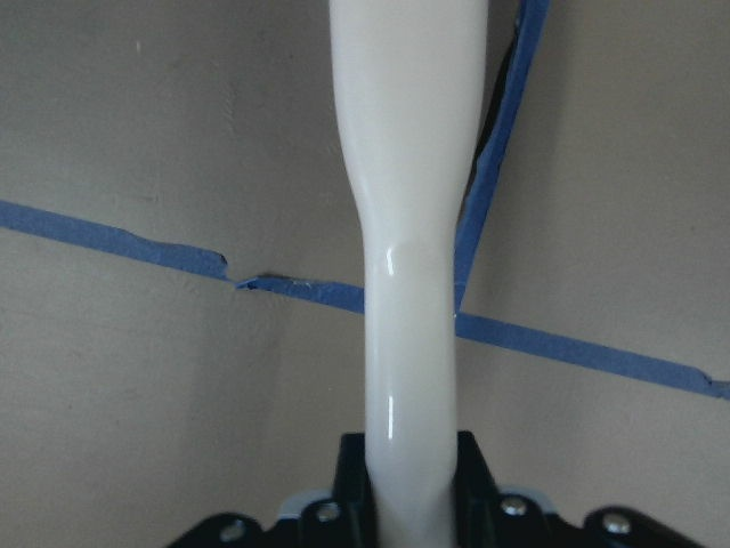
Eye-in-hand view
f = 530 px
[request] How far would I have to move to get from the spot at pixel x=494, y=370 to the spot at pixel x=704, y=368 in a straight line?
(A) 0.040 m
(B) 0.057 m
(C) 0.081 m
(D) 0.116 m
[reply] C
[request] What's the depth of the spot at pixel x=275, y=23 in this frame?
(A) 0.322 m
(B) 0.178 m
(C) 0.098 m
[reply] B
[request] hey which is further back, the spot at pixel x=625, y=457 or the spot at pixel x=632, y=88
(A) the spot at pixel x=625, y=457
(B) the spot at pixel x=632, y=88
[reply] A
[request] Tell me the distance between the spot at pixel x=270, y=451 and the spot at pixel x=275, y=23.
(A) 0.089 m
(B) 0.160 m
(C) 0.517 m
(D) 0.288 m
[reply] B
[request] Report the depth value at the spot at pixel x=494, y=370.
(A) 0.044 m
(B) 0.095 m
(C) 0.204 m
[reply] C
[request] From where this photo was taken, how far away is the spot at pixel x=694, y=191?
(A) 0.054 m
(B) 0.082 m
(C) 0.124 m
(D) 0.188 m
[reply] D
